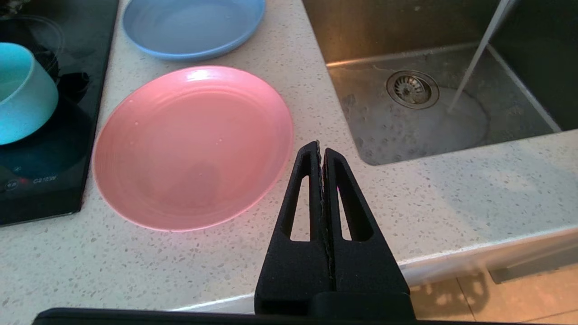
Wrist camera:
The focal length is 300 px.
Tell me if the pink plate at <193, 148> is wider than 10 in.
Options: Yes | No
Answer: No
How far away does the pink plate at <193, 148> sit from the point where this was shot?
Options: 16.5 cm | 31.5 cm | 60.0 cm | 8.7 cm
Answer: 31.5 cm
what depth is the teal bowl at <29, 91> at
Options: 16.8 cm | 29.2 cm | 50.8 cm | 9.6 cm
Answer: 29.2 cm
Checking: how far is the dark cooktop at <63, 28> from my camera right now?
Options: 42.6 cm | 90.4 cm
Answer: 42.6 cm
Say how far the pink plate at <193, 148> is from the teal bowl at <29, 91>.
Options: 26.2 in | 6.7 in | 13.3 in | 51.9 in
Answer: 6.7 in
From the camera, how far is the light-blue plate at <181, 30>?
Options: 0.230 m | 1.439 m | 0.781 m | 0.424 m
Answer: 0.424 m
